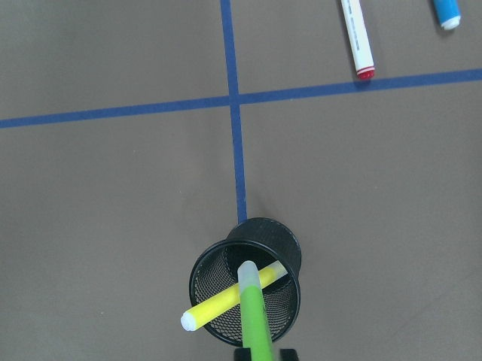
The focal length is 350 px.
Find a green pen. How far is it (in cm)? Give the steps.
Pixel: (254, 327)
Endpoints: (241, 313), (265, 310)
Size in the image = sqrt((265 - 241)**2 + (313 - 310)**2) = 24 px
Physical size ~ 1.4 cm
Depth = focal length * physical size / size in the image = 350 * 1.4 / 24 = 20.4 cm
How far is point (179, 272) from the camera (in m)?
0.393
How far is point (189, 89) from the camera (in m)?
0.366
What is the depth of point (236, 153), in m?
0.363
